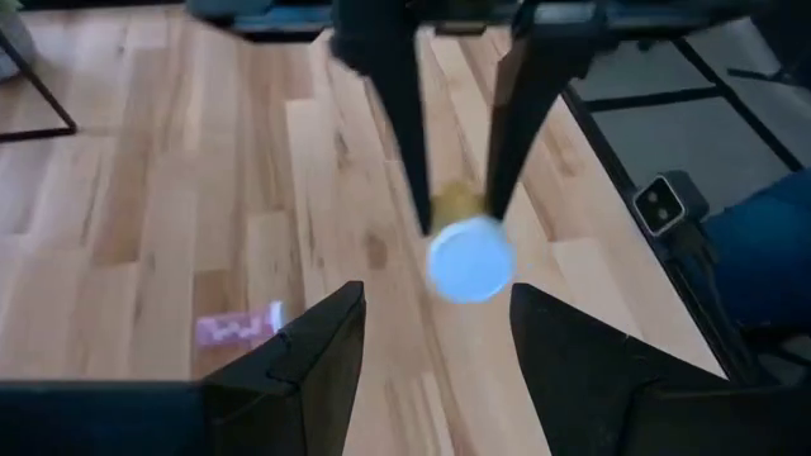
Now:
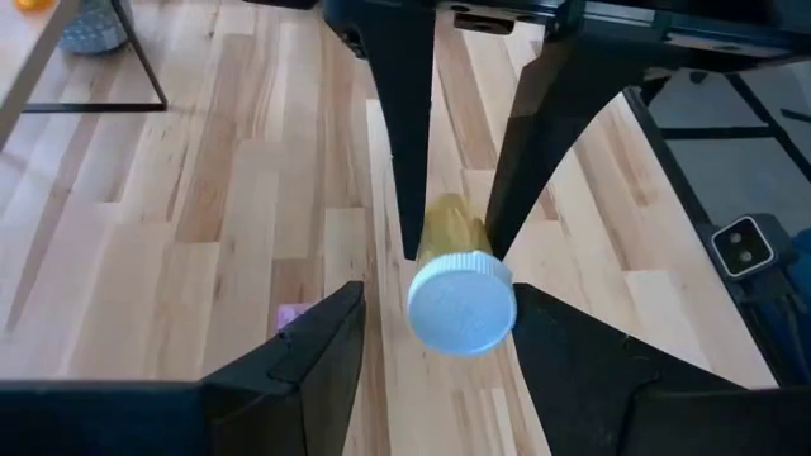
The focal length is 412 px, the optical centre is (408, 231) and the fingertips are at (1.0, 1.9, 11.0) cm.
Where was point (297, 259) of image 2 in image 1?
[218, 269]
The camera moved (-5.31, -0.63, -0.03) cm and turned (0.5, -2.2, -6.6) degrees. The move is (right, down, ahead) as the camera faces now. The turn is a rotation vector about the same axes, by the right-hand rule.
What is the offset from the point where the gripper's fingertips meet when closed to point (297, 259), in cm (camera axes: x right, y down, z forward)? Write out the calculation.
Match in image 1: (218, 269)
Lens distortion: small
Without the rotation = (218, 269) rotated by (-0.5, 2.2, 6.6) degrees = (233, 251)
Shift in x = 233 − 297 = -64 px
Pixels from centre = 233 − 408 = -175 px
Depth = (focal length × move right − pixels from centre × move ahead) / shift = (412 × (-5.31) − (-175) × (-0.03)) / (-64) = (-2187.72 − 5.25) / (-64) = -2192.97 / (-64) = 34.3 cm
Right of the camera = (x − centre x) × depth / focal length = (297 − 408) × 34.3 / 412 = -9.2 cm
Down from the camera = (y − centre y) × depth / focal length = (259 − 231) × 34.3 / 412 = 2.3 cm
From the fingertips = (right, down, depth) − fingertips = (-9.2, 2.3, 34.3) − (1.0, 1.9, 11.0) = (-10.2, 0.4, 23.3) cm
Between the fingers? no
